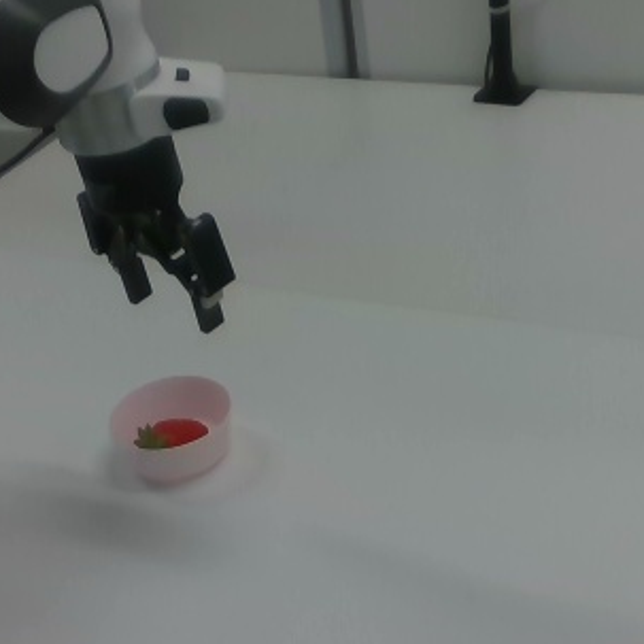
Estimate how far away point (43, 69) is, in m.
0.819
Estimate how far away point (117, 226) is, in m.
1.013
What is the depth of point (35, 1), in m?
0.816
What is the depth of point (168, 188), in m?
0.975
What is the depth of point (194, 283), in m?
1.000
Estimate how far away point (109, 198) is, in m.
0.966
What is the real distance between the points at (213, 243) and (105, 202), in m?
0.087
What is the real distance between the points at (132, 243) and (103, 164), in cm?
9.6
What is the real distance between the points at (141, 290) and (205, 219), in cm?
14.3
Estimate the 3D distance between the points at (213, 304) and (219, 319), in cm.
1.6
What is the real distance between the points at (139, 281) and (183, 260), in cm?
9.7
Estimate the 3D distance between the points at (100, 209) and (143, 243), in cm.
4.4
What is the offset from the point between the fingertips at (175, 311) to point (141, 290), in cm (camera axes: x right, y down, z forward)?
-3.1, -1.9, 2.4
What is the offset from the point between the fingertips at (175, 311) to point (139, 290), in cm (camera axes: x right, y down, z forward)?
-3.3, -1.9, 2.2
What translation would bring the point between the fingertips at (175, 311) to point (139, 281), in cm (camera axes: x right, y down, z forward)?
-3.3, -2.6, 2.0
